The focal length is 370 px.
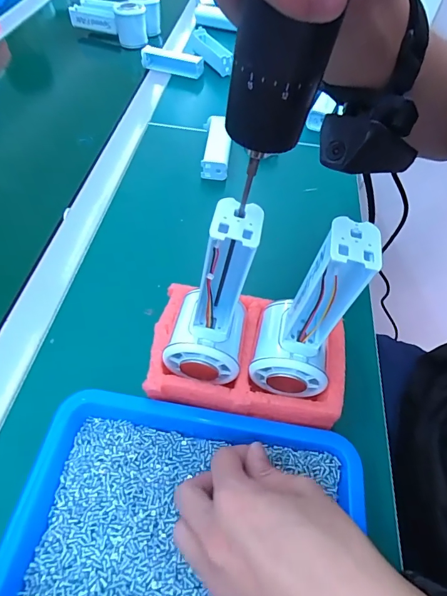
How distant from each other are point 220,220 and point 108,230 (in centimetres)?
25.6

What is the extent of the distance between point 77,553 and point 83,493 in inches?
1.31

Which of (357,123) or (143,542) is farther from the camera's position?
(143,542)

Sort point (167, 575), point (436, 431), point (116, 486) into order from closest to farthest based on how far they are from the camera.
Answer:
point (167, 575)
point (116, 486)
point (436, 431)

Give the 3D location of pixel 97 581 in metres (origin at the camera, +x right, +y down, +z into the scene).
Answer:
(-0.077, 0.173, 0.225)

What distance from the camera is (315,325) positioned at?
25.5cm

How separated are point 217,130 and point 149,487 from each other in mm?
427

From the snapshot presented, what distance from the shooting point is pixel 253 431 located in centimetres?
26.5

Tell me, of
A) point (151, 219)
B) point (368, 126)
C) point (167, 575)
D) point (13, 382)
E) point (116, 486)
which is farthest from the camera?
point (13, 382)

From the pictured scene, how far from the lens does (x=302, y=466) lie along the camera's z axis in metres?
0.264

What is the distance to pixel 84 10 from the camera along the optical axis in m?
0.718

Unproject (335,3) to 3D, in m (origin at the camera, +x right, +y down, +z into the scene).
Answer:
(0.031, -0.081, 0.101)

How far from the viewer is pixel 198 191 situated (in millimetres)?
476

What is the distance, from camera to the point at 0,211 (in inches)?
47.73

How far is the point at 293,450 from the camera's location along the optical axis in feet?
0.885

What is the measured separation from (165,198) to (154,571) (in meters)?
0.382

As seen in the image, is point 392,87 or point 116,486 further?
point 116,486

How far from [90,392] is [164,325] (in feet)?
0.242

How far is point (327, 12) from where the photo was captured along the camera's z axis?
10.3cm

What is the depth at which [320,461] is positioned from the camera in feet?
0.868

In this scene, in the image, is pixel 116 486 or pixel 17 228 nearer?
pixel 116 486

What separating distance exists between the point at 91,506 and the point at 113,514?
0.016 meters

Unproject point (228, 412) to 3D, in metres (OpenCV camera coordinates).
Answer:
(0.003, 0.084, 0.272)
